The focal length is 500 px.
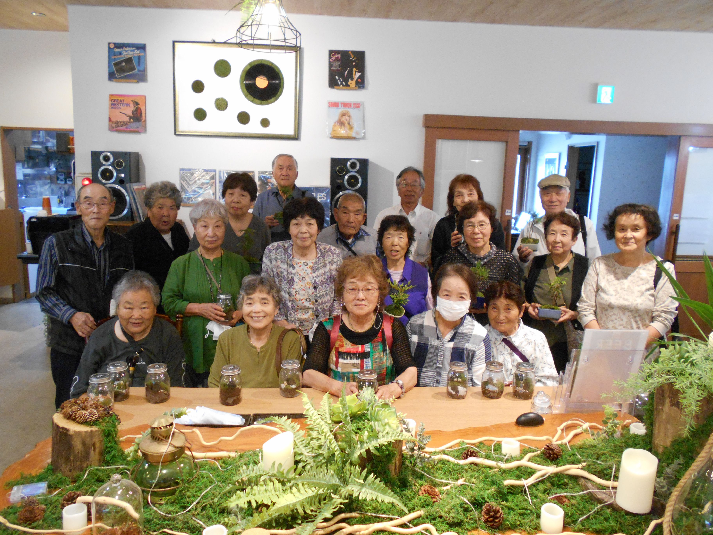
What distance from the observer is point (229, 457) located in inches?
59.8

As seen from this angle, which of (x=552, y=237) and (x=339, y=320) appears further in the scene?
(x=552, y=237)

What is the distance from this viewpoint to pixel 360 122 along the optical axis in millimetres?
4922

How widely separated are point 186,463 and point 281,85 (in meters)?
4.13

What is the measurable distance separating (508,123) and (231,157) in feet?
9.04

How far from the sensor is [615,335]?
5.92 feet

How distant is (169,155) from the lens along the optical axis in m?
4.89

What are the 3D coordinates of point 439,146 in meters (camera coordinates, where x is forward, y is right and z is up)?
(5.03, 0.83, 1.22)

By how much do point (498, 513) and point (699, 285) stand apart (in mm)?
5429

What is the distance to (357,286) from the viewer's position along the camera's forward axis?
229 cm

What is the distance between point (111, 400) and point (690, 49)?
5.97 metres

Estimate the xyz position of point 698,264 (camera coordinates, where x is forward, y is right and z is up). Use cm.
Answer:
(541, 368, 3)

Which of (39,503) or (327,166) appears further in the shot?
(327,166)

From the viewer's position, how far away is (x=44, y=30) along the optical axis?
5.94 m

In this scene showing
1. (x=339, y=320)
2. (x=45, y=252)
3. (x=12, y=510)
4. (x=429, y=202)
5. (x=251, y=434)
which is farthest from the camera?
(x=429, y=202)

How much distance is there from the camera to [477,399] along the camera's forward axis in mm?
2027

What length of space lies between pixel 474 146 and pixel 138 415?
417 centimetres

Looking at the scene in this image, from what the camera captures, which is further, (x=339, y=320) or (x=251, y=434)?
(x=339, y=320)

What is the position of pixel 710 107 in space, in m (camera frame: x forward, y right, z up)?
(5.17, 3.65, 1.65)

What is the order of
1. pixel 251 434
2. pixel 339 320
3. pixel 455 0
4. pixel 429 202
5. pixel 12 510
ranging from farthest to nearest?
pixel 429 202, pixel 455 0, pixel 339 320, pixel 251 434, pixel 12 510

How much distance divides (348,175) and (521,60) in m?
2.06

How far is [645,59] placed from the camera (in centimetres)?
503

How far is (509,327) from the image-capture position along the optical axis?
2.46 meters
